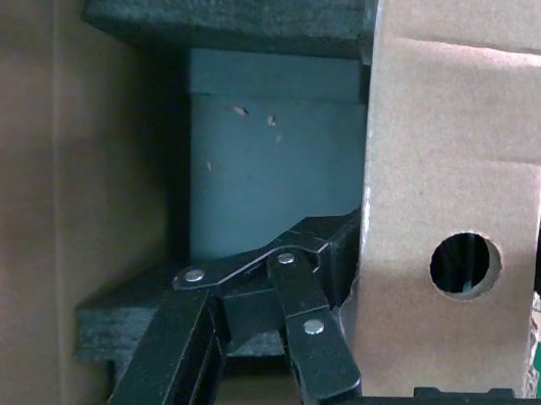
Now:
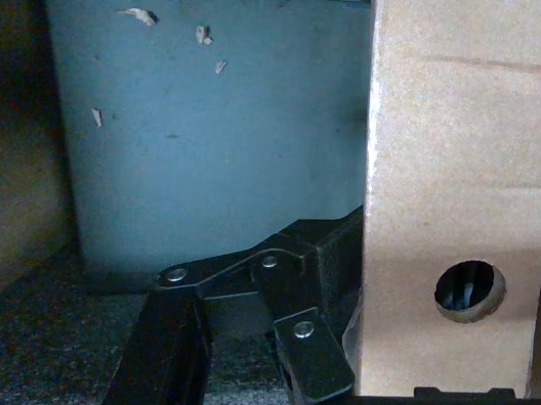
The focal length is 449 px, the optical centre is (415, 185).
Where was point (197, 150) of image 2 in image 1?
[262, 187]
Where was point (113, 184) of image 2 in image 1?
[212, 206]
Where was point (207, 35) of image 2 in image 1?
[273, 120]
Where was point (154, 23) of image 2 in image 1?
[245, 115]
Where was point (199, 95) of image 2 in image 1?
[266, 154]
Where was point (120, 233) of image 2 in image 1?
[212, 237]
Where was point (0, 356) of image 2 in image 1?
[153, 294]
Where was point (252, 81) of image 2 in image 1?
[297, 146]
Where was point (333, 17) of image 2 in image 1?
[344, 111]
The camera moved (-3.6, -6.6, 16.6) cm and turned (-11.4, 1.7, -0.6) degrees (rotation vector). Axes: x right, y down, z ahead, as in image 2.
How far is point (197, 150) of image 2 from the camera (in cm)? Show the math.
Match in image 1: (262, 187)
Lens distortion: small
Corrected for the turn = (262, 187) rotated by (11.4, -1.7, 0.6) degrees = (244, 94)
Parallax in y = 94 - 150 = -56 px
Pixels from centre = 94 - 185 = -91 px
Depth = (focal length * move down - pixels from centre * move ahead) / parallax = (449 * (-6.6) - (-91) * 16.6) / (-56) = (-2963.4 - (-1510.6)) / (-56) = -1452.8 / (-56) = 25.9 cm
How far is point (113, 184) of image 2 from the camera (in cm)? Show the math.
Match in image 1: (212, 206)
Lens distortion: small
Corrected for the turn = (212, 206) rotated by (11.4, -1.7, 0.6) degrees = (194, 113)
Parallax in x = 194 - 113 = 81 px
Pixels from centre = 194 - 415 = -221 px
Depth = (focal length * move right - pixels from centre * move ahead) / parallax = (449 * (-3.6) - (-221) * 16.6) / 81 = (-1616.4 - (-3668.6)) / 81 = 2052.2 / 81 = 25.3 cm
